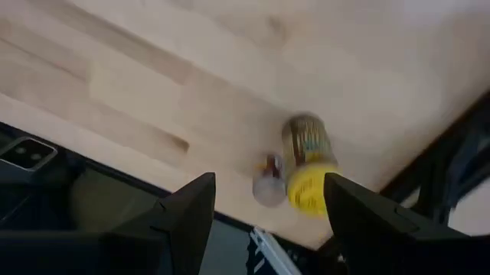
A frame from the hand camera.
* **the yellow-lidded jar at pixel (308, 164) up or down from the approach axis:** down
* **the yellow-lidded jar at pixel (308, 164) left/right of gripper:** right
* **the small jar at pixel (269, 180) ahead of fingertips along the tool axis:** 14.6 centimeters
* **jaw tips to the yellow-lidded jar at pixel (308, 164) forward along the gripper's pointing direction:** 8.5 centimeters
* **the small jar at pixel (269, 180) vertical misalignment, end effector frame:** down by 8.5 centimeters
